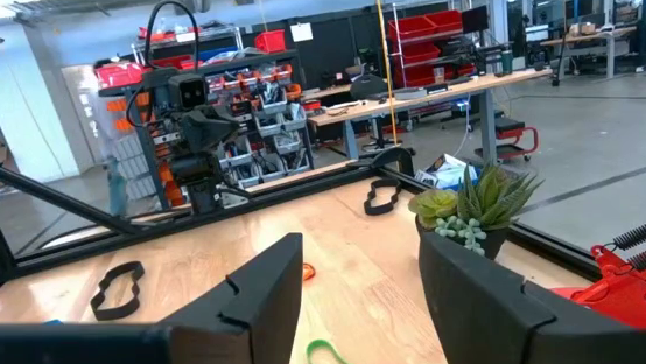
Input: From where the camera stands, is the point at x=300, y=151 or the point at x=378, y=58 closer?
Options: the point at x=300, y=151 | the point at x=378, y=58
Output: the point at x=300, y=151
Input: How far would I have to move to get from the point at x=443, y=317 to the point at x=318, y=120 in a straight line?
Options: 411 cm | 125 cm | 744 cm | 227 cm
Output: 227 cm
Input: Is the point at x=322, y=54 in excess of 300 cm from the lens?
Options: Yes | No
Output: Yes
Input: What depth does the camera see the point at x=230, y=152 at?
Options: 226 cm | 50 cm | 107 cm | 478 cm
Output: 226 cm
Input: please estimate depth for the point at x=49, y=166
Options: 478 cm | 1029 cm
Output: 478 cm
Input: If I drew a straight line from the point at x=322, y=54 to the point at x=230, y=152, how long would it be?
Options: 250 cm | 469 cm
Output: 250 cm
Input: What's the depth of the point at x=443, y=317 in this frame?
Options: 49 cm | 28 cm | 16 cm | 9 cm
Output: 9 cm
